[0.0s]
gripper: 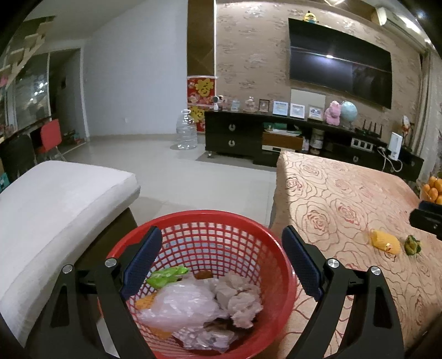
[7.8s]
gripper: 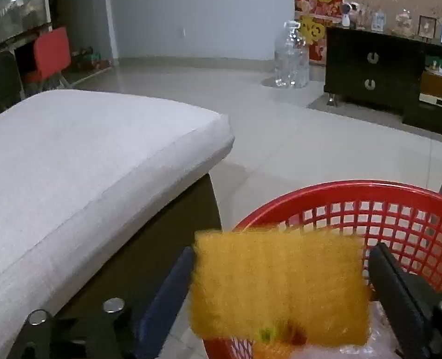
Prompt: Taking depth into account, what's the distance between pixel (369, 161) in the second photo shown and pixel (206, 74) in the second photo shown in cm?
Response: 158 centimetres

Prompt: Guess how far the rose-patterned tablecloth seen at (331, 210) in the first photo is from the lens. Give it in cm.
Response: 33 centimetres

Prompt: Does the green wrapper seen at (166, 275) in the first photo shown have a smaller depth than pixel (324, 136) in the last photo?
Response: yep

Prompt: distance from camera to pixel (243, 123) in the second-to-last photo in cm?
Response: 134 centimetres

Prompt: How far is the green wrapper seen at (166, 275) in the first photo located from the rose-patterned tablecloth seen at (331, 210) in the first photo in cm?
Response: 35 centimetres

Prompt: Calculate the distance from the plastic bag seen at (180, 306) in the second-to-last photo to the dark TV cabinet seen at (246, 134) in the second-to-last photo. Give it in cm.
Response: 137 centimetres

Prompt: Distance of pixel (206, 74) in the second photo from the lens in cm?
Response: 219 centimetres

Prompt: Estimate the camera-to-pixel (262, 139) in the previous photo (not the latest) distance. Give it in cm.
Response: 139 centimetres

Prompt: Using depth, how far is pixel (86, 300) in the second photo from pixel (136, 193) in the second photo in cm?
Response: 17 centimetres

